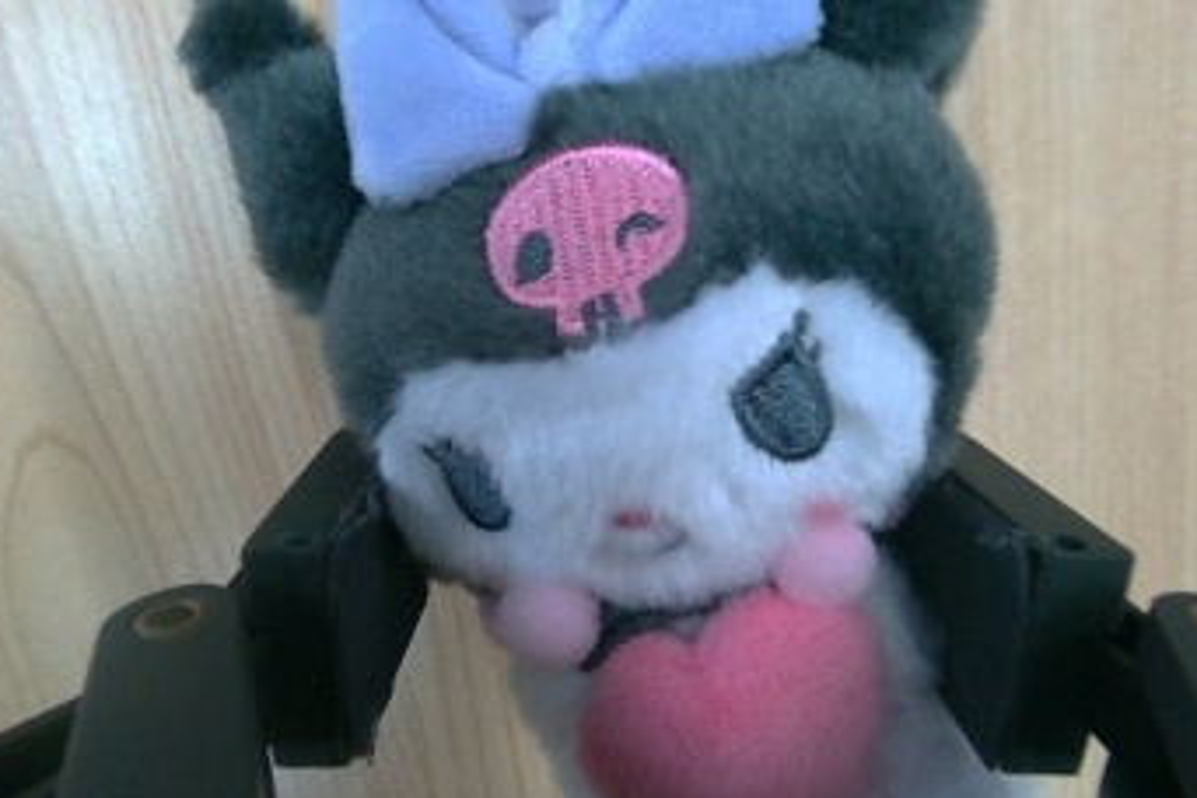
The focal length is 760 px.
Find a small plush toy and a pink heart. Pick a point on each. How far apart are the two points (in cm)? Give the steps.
Small plush toy: at (621, 215), depth ≈ 6.5 cm
Pink heart: at (729, 726), depth ≈ 6.9 cm
Gap across the image ≈ 4.7 cm
Depth gap = 6.9 - 6.5 = 0.4 cm
Distance = sqrt(gap across the image^2 + depth gap^2) = sqrt(4.7^2 + 0.4^2) = 4.7 cm
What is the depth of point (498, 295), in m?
0.068
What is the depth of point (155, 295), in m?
0.122
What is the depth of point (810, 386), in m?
0.069
